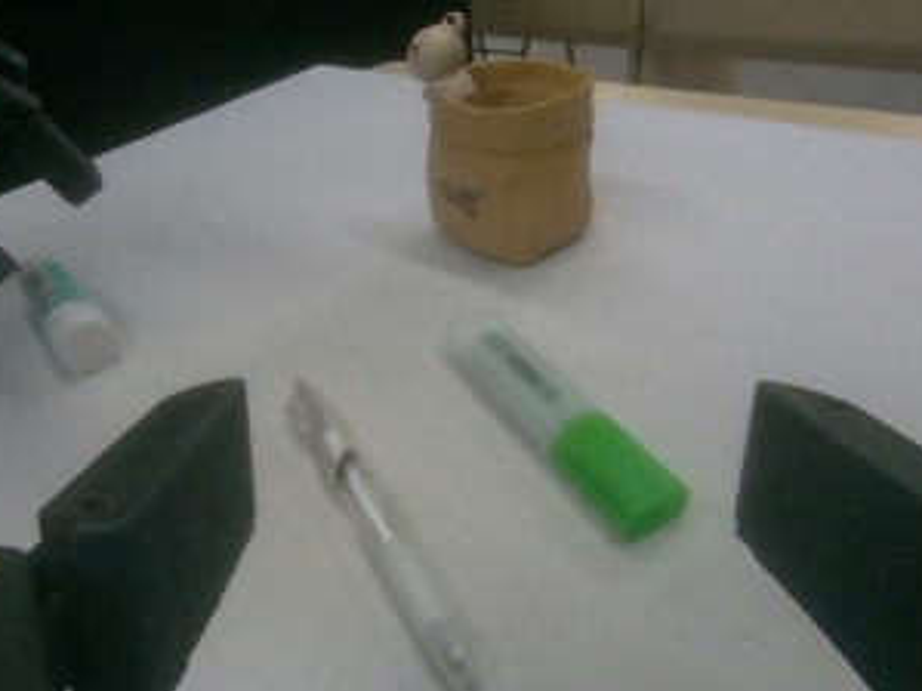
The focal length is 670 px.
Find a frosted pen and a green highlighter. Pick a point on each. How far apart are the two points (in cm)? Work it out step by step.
Frosted pen: pixel (405, 569), depth ≈ 19.5 cm
Green highlighter: pixel (627, 485), depth ≈ 19.7 cm
Difference across the image ≈ 6.9 cm
Depth difference = 19.7 − 19.5 = 0.2 cm
Straight-line distance = √(difference across the image² + depth difference²) = √(6.9² + 0.2²) = 6.9 cm
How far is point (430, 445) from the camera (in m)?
0.24
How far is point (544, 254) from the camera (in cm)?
32.6
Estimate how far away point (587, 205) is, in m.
0.33
